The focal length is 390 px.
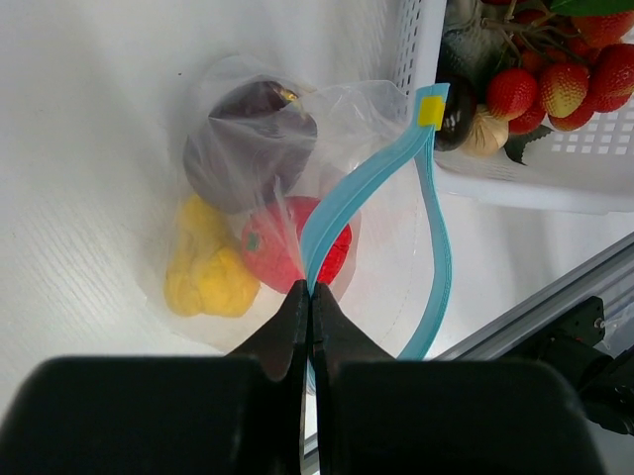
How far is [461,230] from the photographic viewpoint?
395mm

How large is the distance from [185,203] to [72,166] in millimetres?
76

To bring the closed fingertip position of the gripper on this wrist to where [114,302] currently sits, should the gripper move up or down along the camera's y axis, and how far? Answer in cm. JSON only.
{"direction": "down", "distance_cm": 2.7}

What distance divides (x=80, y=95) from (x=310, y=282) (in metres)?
0.224

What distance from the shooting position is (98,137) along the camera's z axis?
25.9cm

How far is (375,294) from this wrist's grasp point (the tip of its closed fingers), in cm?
23.4

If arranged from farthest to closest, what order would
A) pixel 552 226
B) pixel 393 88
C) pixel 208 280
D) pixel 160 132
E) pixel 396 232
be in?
pixel 552 226
pixel 396 232
pixel 393 88
pixel 160 132
pixel 208 280

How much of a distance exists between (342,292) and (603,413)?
29.5cm

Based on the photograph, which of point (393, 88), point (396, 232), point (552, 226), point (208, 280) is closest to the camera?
point (208, 280)

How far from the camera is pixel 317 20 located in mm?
294

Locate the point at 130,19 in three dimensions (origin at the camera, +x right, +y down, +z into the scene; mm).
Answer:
(-123, -145, 250)

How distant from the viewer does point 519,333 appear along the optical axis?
0.469m

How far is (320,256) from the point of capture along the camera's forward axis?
126 mm

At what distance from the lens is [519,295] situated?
1.484 ft

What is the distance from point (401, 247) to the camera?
1.221 feet

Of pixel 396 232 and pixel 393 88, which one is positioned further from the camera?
pixel 396 232

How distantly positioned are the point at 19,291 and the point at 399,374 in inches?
12.37

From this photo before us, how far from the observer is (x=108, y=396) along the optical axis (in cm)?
3.1

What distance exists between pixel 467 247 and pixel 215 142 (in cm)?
27.5

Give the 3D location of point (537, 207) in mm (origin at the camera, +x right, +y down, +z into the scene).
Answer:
(165, -25, 289)

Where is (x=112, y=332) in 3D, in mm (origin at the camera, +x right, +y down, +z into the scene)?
(-157, 69, 292)

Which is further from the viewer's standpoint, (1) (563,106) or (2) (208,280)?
(1) (563,106)

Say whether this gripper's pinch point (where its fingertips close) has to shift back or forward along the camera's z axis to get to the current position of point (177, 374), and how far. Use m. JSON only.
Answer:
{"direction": "back", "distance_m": 0.117}

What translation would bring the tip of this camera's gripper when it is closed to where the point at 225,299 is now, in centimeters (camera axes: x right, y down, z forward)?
(-5.8, 1.8, 9.9)

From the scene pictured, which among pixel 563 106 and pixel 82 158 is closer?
pixel 82 158

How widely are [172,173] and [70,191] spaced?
6.7 cm

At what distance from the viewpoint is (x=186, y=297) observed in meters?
0.258
